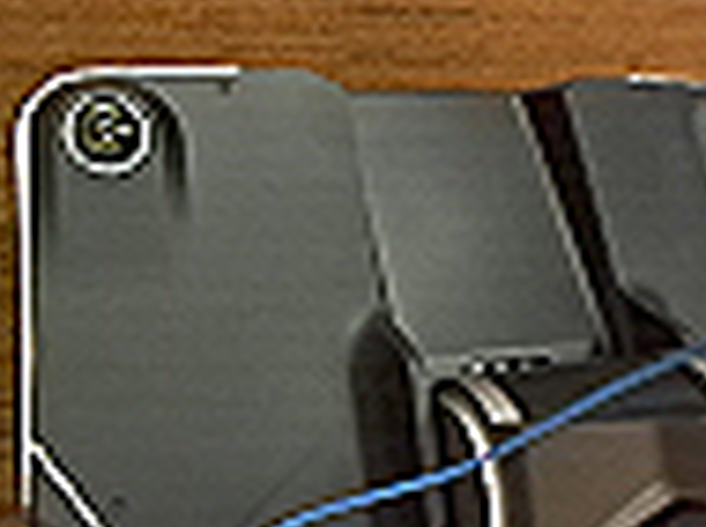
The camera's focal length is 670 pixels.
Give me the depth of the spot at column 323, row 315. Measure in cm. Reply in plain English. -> The distance between the camera and the spot at column 323, row 315 comes out to 43.9 centimeters.
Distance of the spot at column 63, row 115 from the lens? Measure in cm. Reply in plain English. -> The range from the camera to the spot at column 63, row 115 is 43.1 centimeters.
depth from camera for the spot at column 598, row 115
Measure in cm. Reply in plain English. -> In this image, the depth of the spot at column 598, row 115 is roughly 57.9 centimeters.
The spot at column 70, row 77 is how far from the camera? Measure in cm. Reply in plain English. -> The spot at column 70, row 77 sits 43.6 centimeters from the camera.
